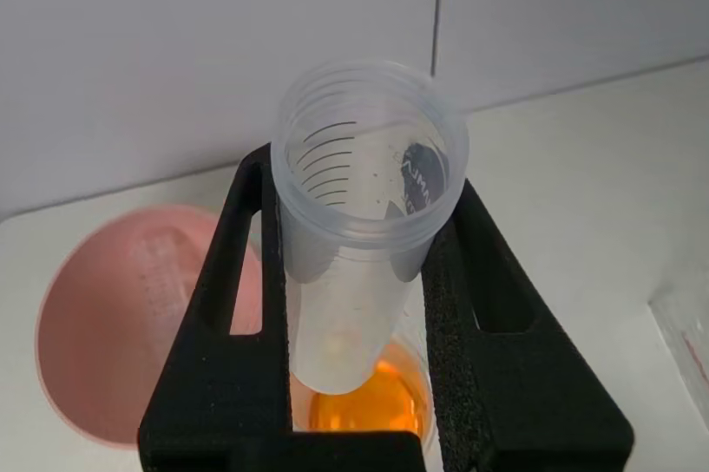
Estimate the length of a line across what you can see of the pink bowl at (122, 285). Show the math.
Physical span ≈ 14.1 cm
Opposite edges: (69, 423), (151, 207)
Apparent span = √((151 − 69)² + (423 − 207)²) = 231 px
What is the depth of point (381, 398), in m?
0.367
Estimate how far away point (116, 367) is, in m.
0.388
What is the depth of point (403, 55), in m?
0.384
